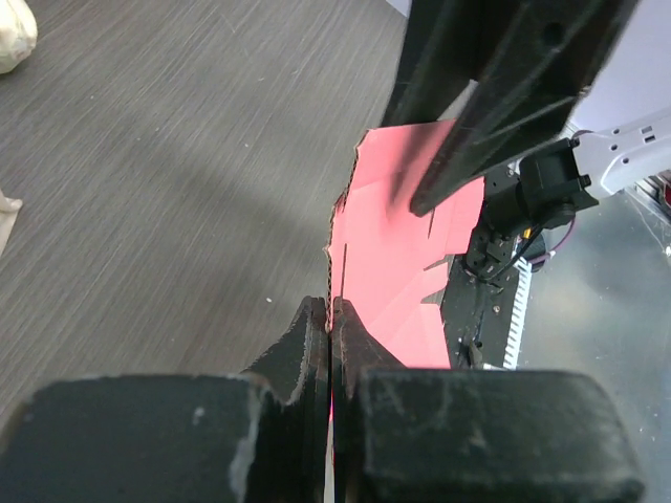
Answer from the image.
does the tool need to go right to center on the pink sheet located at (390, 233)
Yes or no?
Yes

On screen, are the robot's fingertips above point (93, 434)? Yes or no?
Yes.

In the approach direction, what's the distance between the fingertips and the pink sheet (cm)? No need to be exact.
Close to 5 centimeters.

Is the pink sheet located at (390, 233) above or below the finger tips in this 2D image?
The pink sheet located at (390, 233) appears above the finger tips in the 2D image.

